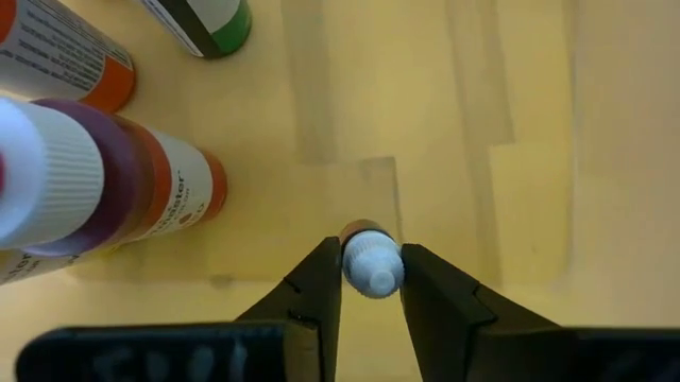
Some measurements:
Alignment to the white cap at column 50, row 158, two components please: lateral and vertical. Answer in mm. Answer in JSON. Positive means right and up. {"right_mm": -60, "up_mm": 41}
I want to know the distance between the gripper fingertips and the small bottle at column 62, row 62. Answer in mm. Answer in JSON. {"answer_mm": 119}
From the camera, how far is the white cap at column 50, row 158, in mm? Answer in JSON. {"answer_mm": 58}
